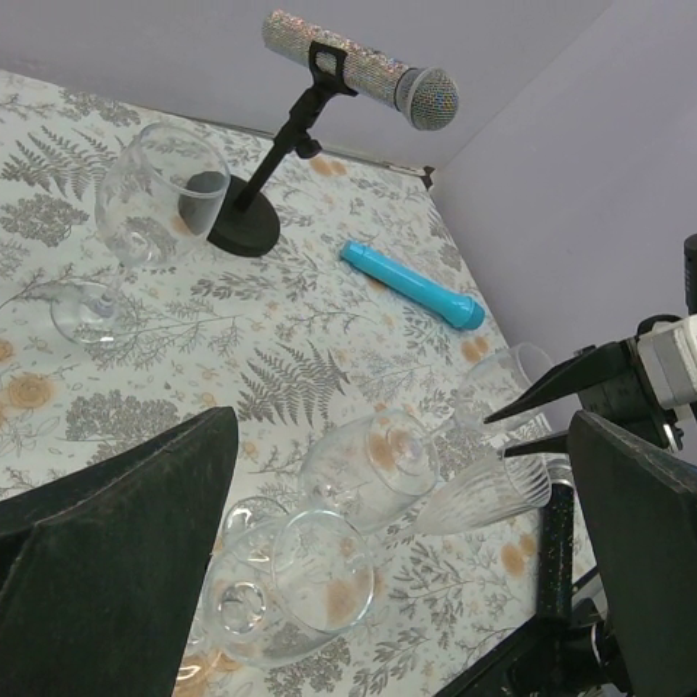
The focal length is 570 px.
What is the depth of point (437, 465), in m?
0.679
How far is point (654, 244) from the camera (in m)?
0.826
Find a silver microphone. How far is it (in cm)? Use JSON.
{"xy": [421, 93], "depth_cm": 46.8}
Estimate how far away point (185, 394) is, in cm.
51.2
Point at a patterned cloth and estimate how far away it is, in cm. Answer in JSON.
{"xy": [289, 337], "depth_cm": 63.2}
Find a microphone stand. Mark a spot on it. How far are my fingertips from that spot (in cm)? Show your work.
Where the fingertips would meet: pixel (403, 422), depth ≈ 14.9 cm
Microphone stand: pixel (247, 228), depth ≈ 65.1 cm
Forward = object depth − fingertip depth = 65.1 − 14.9 = 50.2 cm
Right of the fingertips ≈ -18.3 cm
Down from the fingertips ≈ -16.1 cm
Distance = √(forward² + right² + down²) = √(50.2² + (-18.3)² + (-16.1)²) = 55.8 cm
